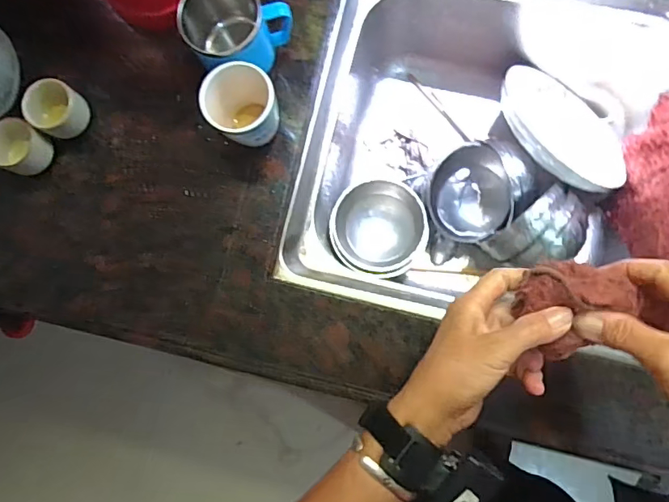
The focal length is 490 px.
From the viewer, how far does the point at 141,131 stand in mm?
565

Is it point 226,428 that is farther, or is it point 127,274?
point 226,428

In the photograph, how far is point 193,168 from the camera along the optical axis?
1.827ft

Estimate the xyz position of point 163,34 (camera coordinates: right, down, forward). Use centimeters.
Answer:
(-19.1, -24.3, 55.7)

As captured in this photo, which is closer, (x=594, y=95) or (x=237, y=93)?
(x=237, y=93)

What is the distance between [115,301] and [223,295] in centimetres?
13.4

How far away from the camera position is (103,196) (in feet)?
1.828

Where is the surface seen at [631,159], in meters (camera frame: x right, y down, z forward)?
(0.384, -0.118, 0.625)

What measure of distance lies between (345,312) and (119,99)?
0.355 meters

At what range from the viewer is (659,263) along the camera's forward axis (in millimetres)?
335

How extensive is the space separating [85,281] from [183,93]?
0.789 feet

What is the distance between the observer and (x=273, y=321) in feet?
1.697

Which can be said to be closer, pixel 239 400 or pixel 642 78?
pixel 642 78

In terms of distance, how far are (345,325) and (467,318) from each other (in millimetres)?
169

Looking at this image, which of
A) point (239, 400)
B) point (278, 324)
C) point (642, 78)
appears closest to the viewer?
point (278, 324)

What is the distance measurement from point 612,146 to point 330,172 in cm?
39.1

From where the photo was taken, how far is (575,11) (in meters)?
0.660

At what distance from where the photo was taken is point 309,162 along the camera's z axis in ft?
1.854

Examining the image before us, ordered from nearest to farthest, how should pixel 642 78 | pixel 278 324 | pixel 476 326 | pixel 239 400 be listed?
pixel 476 326
pixel 278 324
pixel 642 78
pixel 239 400

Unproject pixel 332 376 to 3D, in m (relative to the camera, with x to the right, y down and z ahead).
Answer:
(-0.002, 0.128, 0.502)

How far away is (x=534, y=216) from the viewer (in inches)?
23.45

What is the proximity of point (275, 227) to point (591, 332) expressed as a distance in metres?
0.323

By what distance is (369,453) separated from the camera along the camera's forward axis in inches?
13.37
